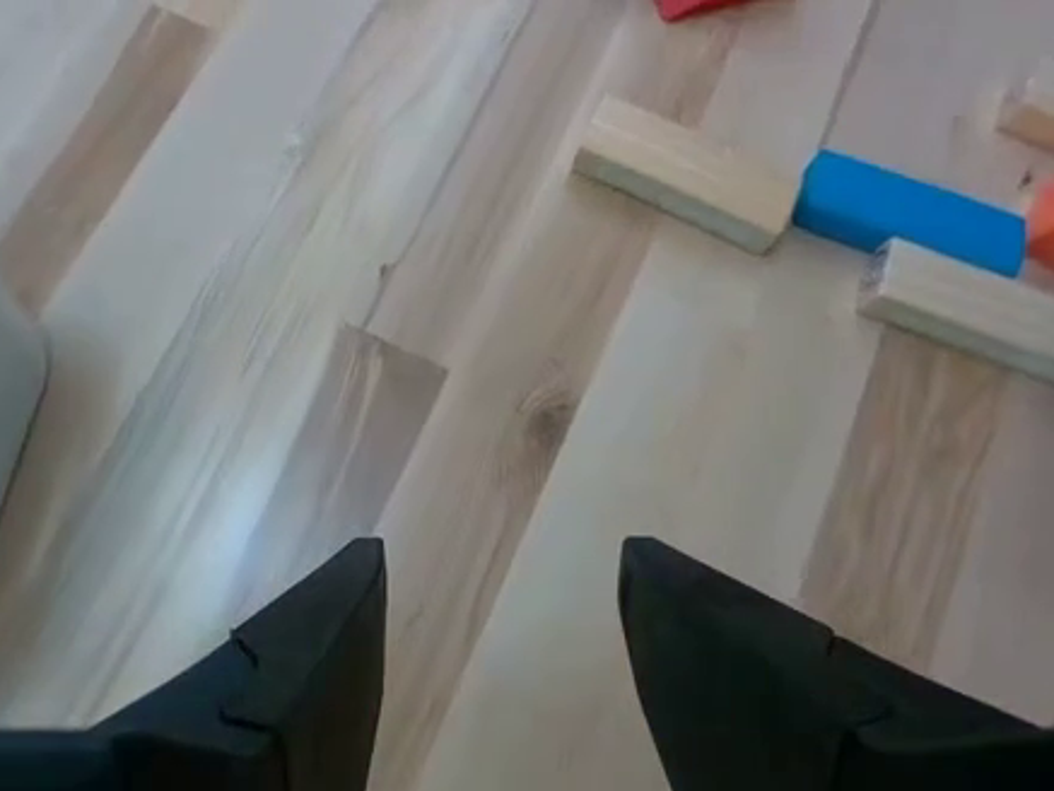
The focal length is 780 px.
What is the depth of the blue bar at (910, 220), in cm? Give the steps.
Actual span ≈ 8.0 cm
Opposite edges: (800, 184), (1022, 258)
Span in the image = √((1022 − 800)² + (258 − 184)²) = 234 px
Depth = focal length × actual span / span in the image = 780 × 8.0 / 234 = 26.7 cm
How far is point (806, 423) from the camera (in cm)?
26.2
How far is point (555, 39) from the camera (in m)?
0.296
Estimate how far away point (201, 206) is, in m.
0.270
